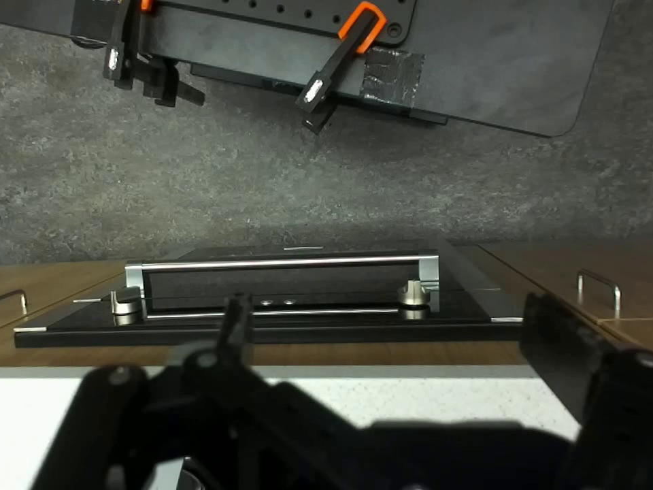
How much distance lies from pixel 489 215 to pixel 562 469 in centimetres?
120.4

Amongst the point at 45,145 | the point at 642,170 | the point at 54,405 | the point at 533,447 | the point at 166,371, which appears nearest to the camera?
the point at 533,447

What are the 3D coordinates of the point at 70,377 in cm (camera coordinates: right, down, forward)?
(-22.6, 11.7, 42.5)

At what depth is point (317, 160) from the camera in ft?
4.063

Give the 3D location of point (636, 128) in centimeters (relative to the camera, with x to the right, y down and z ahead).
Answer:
(68.8, -25.9, 117.0)

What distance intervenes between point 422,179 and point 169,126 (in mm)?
649

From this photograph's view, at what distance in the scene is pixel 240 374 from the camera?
0.359ft

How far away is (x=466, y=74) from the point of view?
0.447 meters

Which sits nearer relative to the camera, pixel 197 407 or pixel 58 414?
pixel 197 407

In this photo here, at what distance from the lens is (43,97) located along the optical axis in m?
1.258

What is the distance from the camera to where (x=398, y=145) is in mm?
1218

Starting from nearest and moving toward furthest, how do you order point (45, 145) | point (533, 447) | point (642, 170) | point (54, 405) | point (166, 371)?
point (533, 447)
point (166, 371)
point (54, 405)
point (642, 170)
point (45, 145)

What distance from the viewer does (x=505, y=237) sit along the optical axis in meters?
1.230

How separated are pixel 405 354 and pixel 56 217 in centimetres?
117.4

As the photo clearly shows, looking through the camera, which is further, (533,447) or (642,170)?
(642,170)

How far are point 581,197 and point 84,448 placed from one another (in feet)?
4.231

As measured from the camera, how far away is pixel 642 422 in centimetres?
9.1

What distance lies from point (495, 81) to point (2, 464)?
1.849 feet

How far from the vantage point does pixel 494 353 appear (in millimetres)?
493

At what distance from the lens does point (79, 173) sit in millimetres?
1293

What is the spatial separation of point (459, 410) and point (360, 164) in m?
0.894

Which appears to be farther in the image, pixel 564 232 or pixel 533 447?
pixel 564 232

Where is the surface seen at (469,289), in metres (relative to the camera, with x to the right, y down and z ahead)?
(0.182, 0.057, 0.657)
